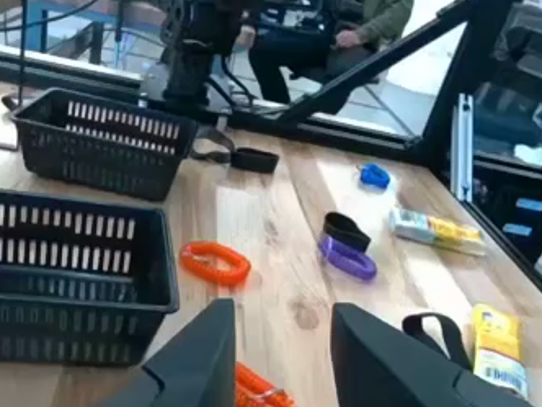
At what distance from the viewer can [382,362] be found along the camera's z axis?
7.9cm

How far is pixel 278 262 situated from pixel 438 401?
0.349 metres

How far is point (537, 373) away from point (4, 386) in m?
0.345

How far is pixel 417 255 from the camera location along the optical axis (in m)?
0.477

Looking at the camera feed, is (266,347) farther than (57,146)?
No

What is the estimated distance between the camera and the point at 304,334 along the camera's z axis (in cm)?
34.5

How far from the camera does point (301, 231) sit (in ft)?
1.534

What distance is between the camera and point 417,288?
42.8 centimetres

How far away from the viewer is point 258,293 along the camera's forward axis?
37.2cm

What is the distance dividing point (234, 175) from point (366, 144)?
24.4 centimetres

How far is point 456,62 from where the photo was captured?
728 millimetres

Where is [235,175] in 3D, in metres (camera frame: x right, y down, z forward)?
(-0.036, -0.027, 0.535)

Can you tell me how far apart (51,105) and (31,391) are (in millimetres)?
305

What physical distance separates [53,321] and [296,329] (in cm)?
15.5

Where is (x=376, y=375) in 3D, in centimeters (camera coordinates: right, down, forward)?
(1.6, 2.7, 8.1)

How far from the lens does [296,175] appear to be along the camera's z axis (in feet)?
1.881

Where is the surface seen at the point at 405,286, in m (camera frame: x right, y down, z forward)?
(0.107, 0.067, 0.427)

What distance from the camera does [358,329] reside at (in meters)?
0.092
